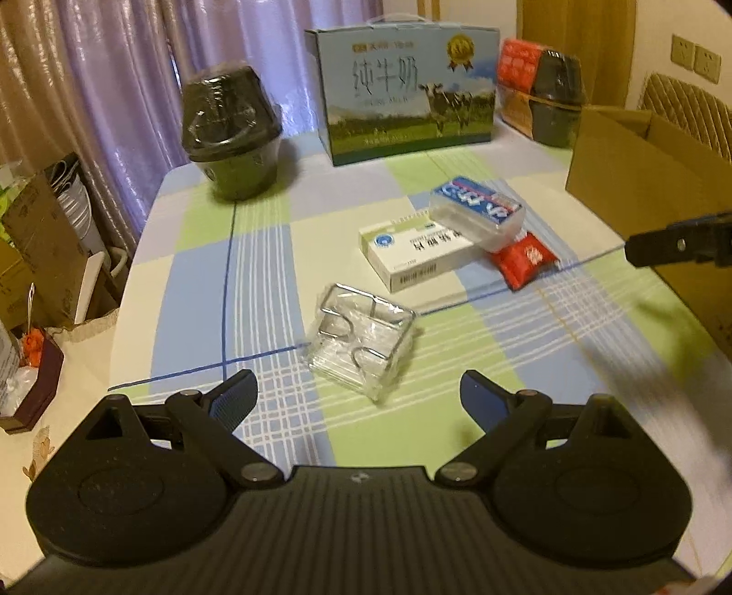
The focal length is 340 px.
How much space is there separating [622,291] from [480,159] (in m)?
0.292

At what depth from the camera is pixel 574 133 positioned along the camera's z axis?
0.475m

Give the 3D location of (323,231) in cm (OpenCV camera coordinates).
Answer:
(-4.1, -6.6, 37.1)

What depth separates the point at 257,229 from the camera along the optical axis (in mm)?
384

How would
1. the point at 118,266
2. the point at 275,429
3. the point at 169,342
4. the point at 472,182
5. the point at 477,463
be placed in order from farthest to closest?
1. the point at 118,266
2. the point at 472,182
3. the point at 169,342
4. the point at 275,429
5. the point at 477,463

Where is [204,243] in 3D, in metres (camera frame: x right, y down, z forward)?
(-0.186, -0.057, 0.374)

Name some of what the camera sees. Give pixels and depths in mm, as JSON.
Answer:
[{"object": "worktop", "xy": [256, 284], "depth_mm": 322}]

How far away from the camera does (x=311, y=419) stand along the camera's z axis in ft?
0.746

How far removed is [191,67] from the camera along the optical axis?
959mm

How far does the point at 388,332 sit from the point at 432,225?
12.8cm

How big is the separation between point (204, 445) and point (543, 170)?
1.765 ft

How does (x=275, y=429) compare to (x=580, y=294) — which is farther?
(x=580, y=294)

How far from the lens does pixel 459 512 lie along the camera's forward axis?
49 mm

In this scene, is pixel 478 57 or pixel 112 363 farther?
pixel 478 57

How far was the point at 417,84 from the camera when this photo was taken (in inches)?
16.09

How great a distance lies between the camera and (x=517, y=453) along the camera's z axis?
0.067 metres

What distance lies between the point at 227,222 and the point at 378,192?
0.632 ft

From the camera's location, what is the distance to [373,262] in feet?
1.044
